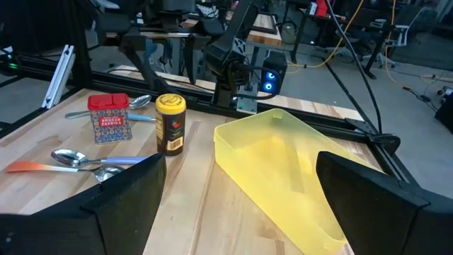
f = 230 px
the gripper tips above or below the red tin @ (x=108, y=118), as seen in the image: below
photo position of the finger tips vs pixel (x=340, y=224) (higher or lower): higher
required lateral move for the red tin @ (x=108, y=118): left
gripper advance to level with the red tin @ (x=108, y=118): 28.9 centimetres
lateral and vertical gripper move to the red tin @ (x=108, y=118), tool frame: left 21.8 centimetres, down 7.5 centimetres
